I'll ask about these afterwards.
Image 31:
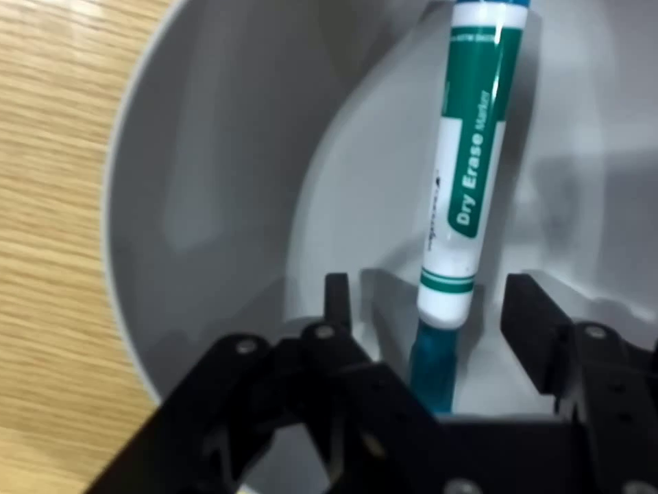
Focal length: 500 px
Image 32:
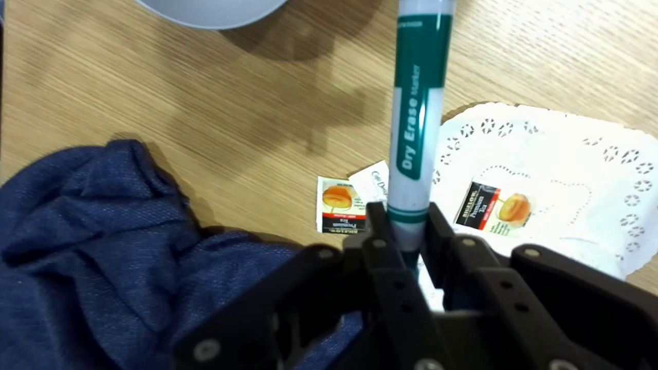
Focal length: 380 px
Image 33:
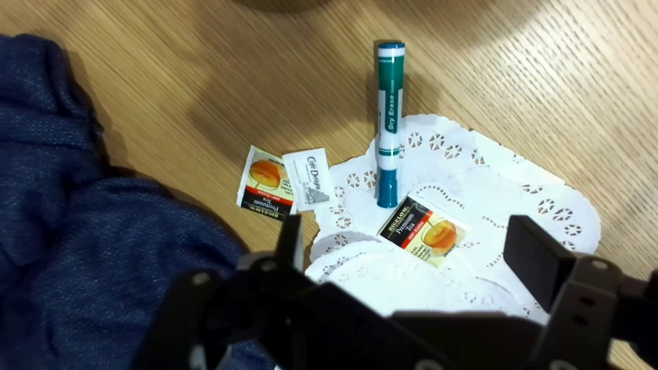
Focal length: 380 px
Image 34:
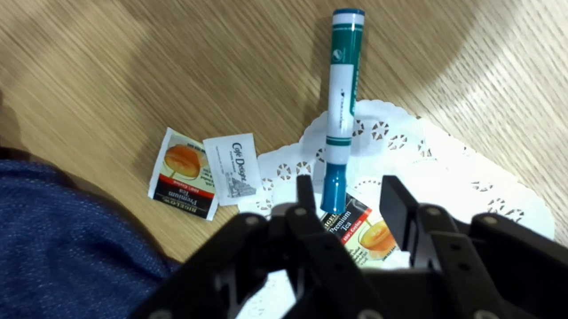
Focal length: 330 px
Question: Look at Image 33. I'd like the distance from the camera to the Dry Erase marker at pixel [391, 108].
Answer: The depth at the Dry Erase marker at pixel [391, 108] is 11.1 in.

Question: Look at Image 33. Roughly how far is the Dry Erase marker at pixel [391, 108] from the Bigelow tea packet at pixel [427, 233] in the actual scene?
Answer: The distance of the Dry Erase marker at pixel [391, 108] from the Bigelow tea packet at pixel [427, 233] is about 4.7 in.

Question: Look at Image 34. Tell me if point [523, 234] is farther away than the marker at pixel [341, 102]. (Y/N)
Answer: N

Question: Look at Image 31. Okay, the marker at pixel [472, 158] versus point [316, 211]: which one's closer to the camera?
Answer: Between the marker at pixel [472, 158] and point [316, 211], the one closer to the camera is the marker at pixel [472, 158].

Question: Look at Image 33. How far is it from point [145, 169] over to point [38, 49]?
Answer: The straight-line distance between point [145, 169] and point [38, 49] is 4.9 in.

